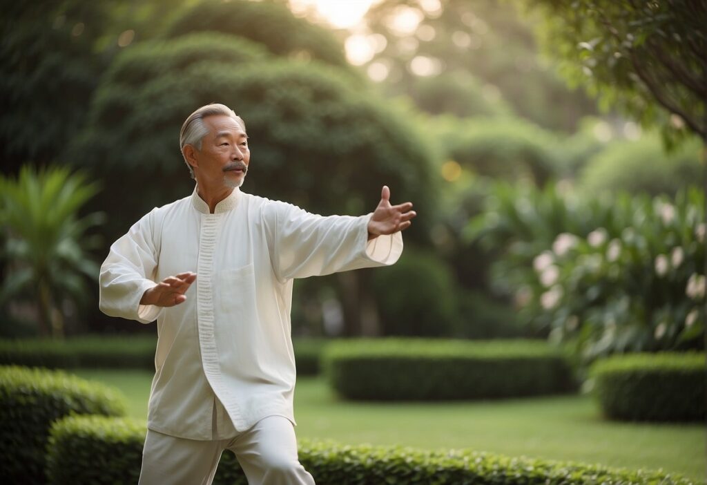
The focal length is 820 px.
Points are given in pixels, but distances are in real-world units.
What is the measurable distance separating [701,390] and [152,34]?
1077 centimetres

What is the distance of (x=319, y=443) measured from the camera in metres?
4.49

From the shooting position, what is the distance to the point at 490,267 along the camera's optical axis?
18.3 metres

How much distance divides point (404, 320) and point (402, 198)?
252 centimetres

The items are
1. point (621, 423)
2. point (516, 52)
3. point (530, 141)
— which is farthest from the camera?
point (516, 52)

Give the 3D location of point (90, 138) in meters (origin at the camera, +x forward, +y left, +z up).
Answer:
(12.83, 4.13, 1.63)

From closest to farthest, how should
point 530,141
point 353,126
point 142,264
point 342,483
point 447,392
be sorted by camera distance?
point 142,264, point 342,483, point 447,392, point 353,126, point 530,141

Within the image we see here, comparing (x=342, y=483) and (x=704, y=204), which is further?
(x=704, y=204)

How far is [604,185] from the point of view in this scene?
1659 centimetres

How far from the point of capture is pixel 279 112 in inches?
502

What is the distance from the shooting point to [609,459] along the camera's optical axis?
5715 mm

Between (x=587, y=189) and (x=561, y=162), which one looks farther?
(x=561, y=162)

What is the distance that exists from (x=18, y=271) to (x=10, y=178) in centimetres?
141

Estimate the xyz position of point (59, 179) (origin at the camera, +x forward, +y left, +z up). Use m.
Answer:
(10.57, 3.80, 0.81)

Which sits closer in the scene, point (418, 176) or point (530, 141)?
point (418, 176)

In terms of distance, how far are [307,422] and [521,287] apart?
4278mm

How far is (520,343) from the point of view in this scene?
11516mm

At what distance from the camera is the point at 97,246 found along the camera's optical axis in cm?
1258

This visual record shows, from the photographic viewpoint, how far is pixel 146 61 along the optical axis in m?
12.8

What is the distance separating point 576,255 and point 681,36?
5507mm

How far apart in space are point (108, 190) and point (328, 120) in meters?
3.71

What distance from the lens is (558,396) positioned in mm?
10969

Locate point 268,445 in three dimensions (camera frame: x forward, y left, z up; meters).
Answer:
(2.90, 0.30, -0.72)
